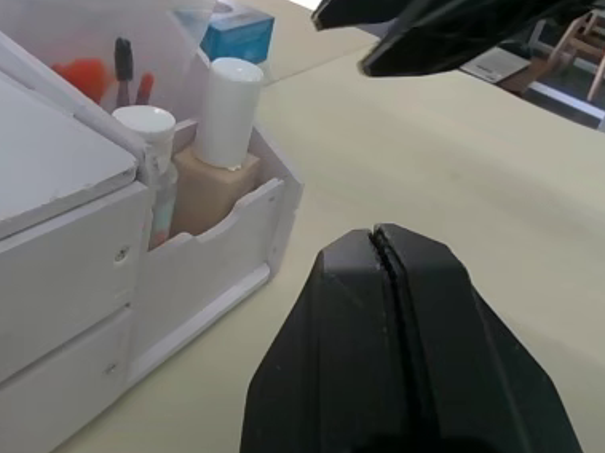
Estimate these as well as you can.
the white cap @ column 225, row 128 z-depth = 276 millimetres.
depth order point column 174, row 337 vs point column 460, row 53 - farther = Point column 174, row 337.
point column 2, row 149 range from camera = 182 millimetres.
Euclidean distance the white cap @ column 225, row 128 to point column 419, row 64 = 110 millimetres.
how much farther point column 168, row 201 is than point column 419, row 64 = 58 millimetres.
